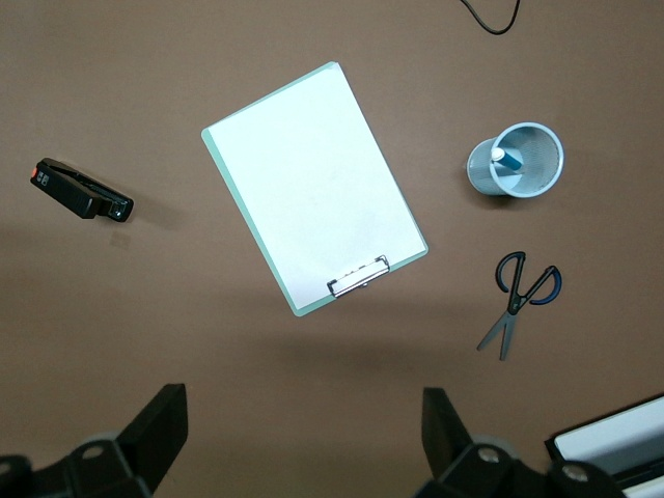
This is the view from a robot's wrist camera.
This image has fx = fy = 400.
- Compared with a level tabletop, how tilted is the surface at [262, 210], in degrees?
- 1°
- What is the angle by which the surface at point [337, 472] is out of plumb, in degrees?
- 90°
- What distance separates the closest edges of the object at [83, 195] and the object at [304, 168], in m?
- 0.13 metres
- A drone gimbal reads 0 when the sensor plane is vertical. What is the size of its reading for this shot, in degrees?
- 85°
